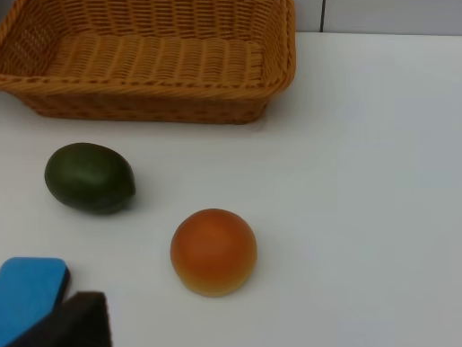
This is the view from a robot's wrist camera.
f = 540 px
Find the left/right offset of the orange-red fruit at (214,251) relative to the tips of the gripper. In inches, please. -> left by 2.0 inches
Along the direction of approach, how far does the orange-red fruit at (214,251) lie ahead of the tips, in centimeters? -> approx. 24.4 centimeters
